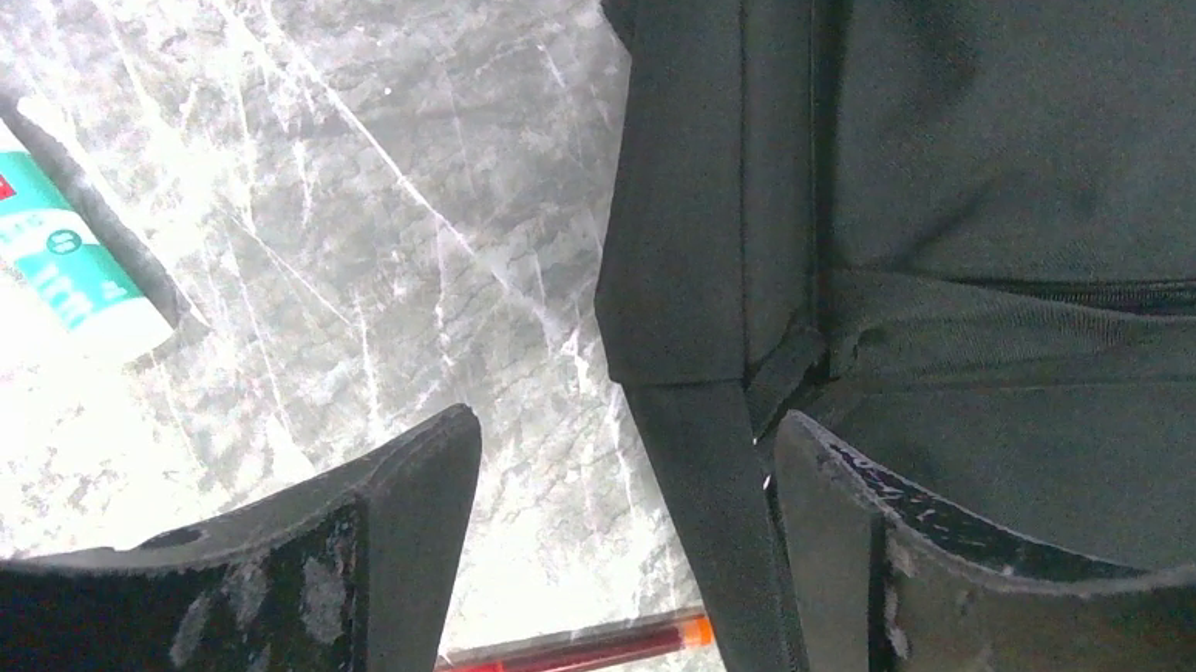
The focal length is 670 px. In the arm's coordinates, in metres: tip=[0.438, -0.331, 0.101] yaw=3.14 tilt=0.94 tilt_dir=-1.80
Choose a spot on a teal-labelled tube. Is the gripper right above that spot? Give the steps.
Teal-labelled tube: pixel (68, 269)
Going straight down, the gripper lands at: (563, 395)
Error right in the image: about -0.138 m
Error up in the image: about 0.037 m
Image right, in the arm's axes = (cos(yaw), sin(yaw)) = (cos(3.14), sin(3.14)) = (-1.000, 0.002)
Image up, in the arm's axes = (-sin(yaw), cos(yaw)) = (-0.002, -1.000)
Move = error right * image right + error up * image up = -0.138 * (-1.000, 0.002) + 0.037 * (-0.002, -1.000) = (0.138, -0.037) m
Goal = tip + move = (0.438, -0.331) + (0.138, -0.037) = (0.576, -0.368) m
Length of the move = sqrt(0.138^2 + (-0.037)^2) = 0.143 m
Lined up (within 0.02 m)? 0.143 >= 0.02, so no
